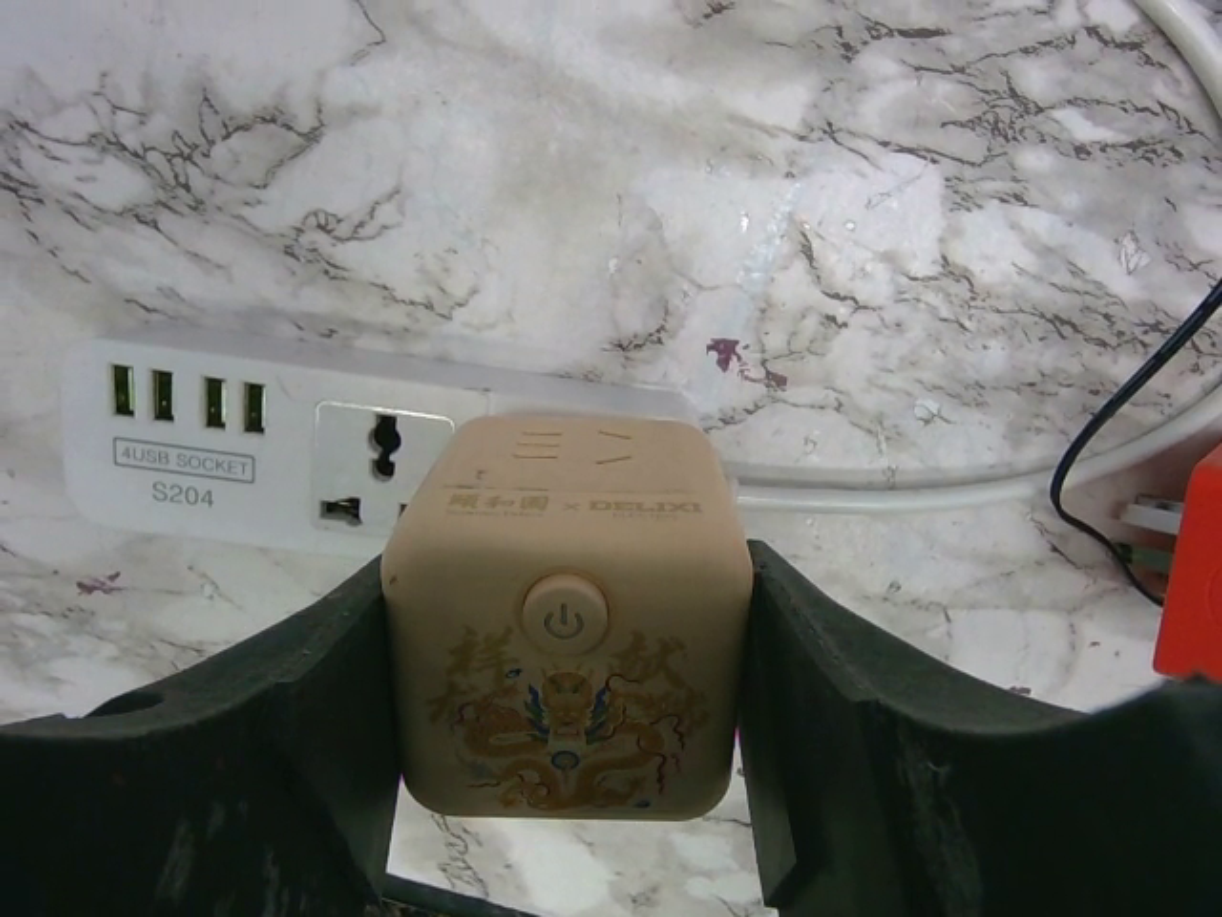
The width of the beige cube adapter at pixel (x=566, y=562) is 0.053 meters.
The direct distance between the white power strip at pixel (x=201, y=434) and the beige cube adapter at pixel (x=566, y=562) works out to 0.121 meters.
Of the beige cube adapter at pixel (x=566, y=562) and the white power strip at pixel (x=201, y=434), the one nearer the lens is the beige cube adapter.
